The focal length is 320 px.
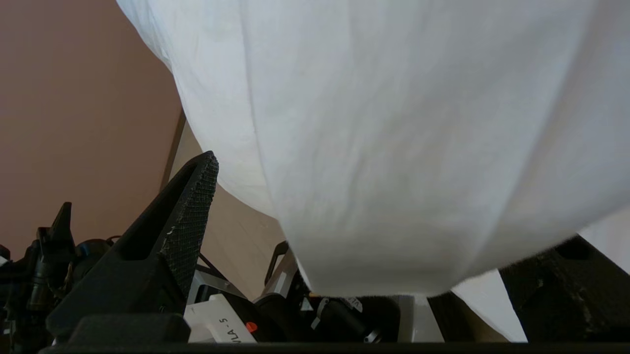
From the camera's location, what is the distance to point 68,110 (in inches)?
54.23

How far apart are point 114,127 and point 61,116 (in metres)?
0.208

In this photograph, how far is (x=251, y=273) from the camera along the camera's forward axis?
1278 millimetres

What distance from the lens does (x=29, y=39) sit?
121.5 centimetres

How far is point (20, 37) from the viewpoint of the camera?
119.5cm

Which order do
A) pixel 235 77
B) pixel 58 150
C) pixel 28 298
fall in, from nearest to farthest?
pixel 235 77
pixel 28 298
pixel 58 150

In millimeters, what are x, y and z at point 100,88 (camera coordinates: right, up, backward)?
(-982, 403, -1430)

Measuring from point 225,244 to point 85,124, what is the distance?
0.848 meters

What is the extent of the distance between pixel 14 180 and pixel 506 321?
1.800 meters

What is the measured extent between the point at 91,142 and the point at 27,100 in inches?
11.07

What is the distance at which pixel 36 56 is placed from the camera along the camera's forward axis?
124.5 cm

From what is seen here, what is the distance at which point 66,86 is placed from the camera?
134.2 centimetres

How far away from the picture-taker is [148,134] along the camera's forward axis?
1659mm

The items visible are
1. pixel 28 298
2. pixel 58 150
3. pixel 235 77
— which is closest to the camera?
pixel 235 77

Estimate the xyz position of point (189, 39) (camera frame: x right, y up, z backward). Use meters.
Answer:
(-0.127, 0.138, -0.315)

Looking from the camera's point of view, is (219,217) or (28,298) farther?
(219,217)

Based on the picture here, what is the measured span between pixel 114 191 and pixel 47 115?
47.9cm

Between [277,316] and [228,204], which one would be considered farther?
[228,204]

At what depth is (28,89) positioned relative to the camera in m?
1.261

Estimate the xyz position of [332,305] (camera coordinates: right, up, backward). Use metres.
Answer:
(0.039, -0.308, -0.765)

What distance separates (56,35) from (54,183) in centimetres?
64.7

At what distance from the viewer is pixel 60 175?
1.455 meters

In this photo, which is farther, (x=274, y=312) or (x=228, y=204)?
(x=228, y=204)
